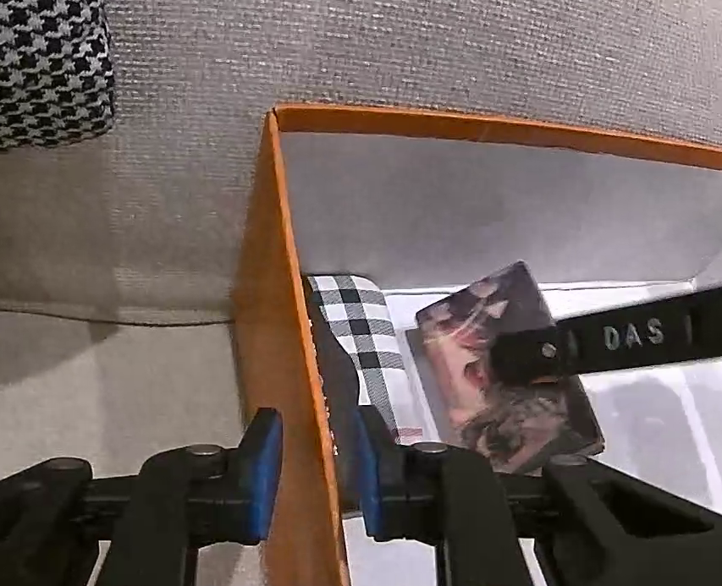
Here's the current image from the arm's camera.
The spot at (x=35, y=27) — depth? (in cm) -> 13.2 centimeters
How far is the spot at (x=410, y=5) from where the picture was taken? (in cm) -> 20.5 centimeters
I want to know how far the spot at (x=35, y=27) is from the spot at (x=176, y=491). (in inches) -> 4.7 inches
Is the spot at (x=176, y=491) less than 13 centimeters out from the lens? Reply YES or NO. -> YES
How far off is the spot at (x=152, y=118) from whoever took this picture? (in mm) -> 209 millimeters
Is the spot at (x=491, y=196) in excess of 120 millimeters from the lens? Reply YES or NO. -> YES
